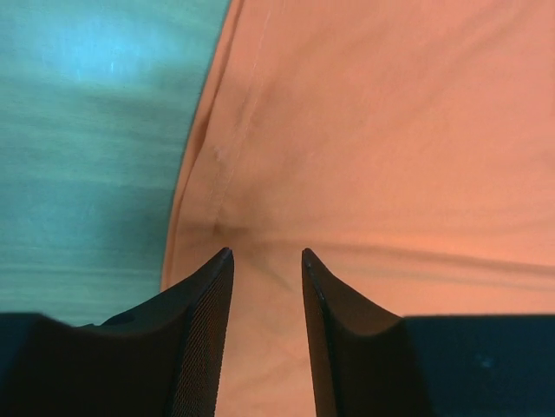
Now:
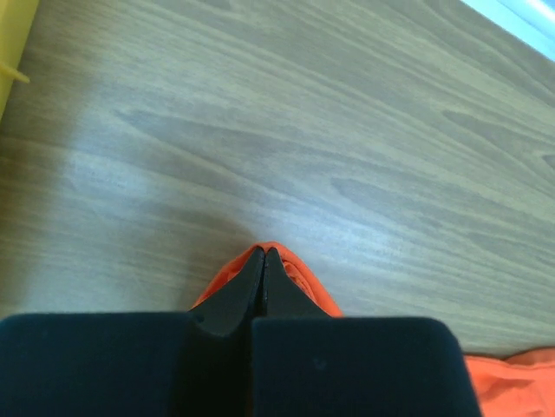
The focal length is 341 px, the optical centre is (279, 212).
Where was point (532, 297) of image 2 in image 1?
out of view
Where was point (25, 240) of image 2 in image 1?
out of view
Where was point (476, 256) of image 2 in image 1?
out of view
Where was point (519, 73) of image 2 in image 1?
out of view
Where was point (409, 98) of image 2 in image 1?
out of view
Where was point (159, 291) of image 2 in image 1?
out of view
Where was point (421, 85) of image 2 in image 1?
out of view
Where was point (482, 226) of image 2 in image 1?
out of view
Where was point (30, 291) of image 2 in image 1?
out of view
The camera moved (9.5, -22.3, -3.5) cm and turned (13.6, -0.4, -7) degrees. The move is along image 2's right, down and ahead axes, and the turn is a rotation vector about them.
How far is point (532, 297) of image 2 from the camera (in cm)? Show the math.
Same point in image 1: out of view, so can't triangulate
Depth by eye: about 26.7 cm
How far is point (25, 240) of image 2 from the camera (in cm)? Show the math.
Same point in image 1: out of view, so can't triangulate
Depth by eye: about 16.3 cm
